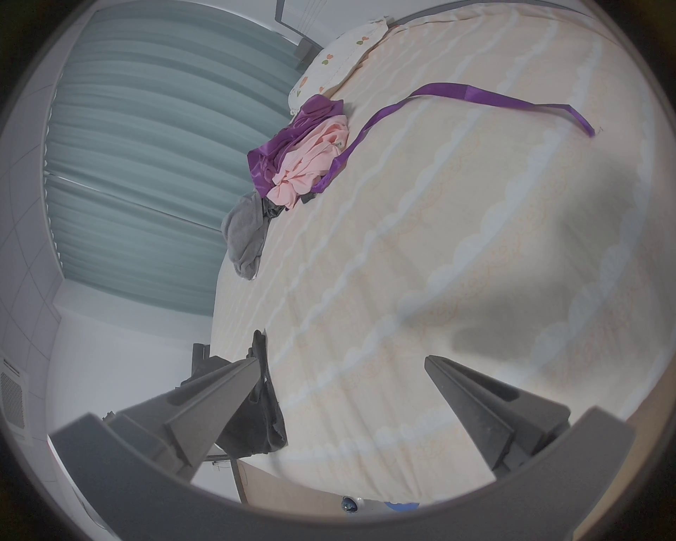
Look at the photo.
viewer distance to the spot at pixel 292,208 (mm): 392
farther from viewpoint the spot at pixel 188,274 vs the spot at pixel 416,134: spot at pixel 188,274
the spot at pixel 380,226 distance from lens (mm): 179
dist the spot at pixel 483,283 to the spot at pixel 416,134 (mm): 171
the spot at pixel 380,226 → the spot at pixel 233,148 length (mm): 1585
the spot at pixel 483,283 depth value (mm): 97
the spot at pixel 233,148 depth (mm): 1148
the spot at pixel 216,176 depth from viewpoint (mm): 1248
